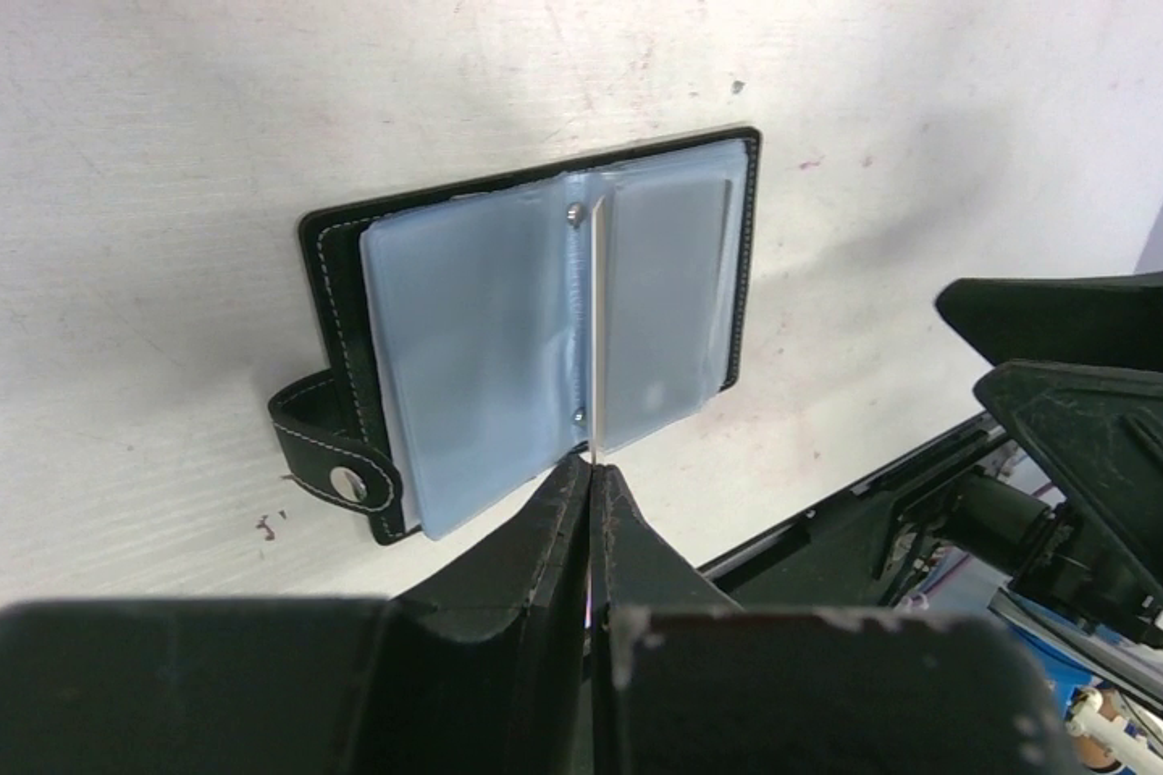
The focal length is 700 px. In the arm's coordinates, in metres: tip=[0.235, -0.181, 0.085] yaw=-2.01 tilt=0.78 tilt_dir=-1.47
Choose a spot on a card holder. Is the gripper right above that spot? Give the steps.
Card holder: pixel (530, 294)
Where the gripper would land: (447, 367)
Error right in the image ≈ 0.032 m
Error up in the image ≈ 0.012 m
Image right, in the arm's axes = (cos(yaw), sin(yaw)) = (cos(-2.01), sin(-2.01)) = (-0.425, -0.905)
Image up, in the arm's axes = (-sin(yaw), cos(yaw)) = (0.905, -0.425)
Move = error right × image right + error up × image up = 0.032 × (-0.425, -0.905) + 0.012 × (0.905, -0.425) = (-0.003, -0.034) m
Target = tip + move = (0.235, -0.181) + (-0.003, -0.034) = (0.232, -0.215) m
Length of the move = √((-0.003)² + (-0.034)²) = 0.034 m
Lined up (within 0.02 m)? 0.034 ≥ 0.02, so no
